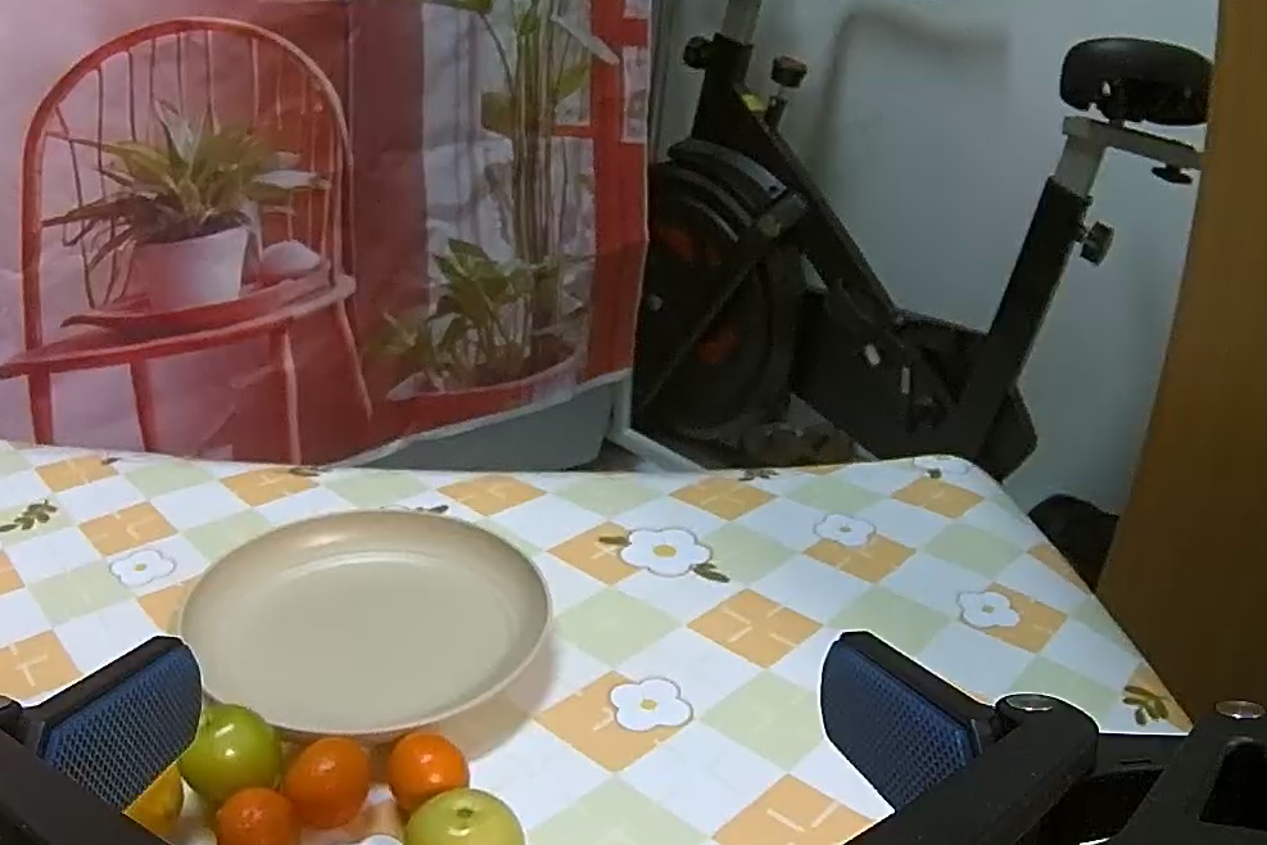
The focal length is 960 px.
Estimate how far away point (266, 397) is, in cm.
119.3
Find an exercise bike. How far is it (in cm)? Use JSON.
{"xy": [764, 311], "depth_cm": 145.2}
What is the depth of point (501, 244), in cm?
134.1
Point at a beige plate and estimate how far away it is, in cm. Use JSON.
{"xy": [351, 623], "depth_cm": 51.4}
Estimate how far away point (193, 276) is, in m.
1.077
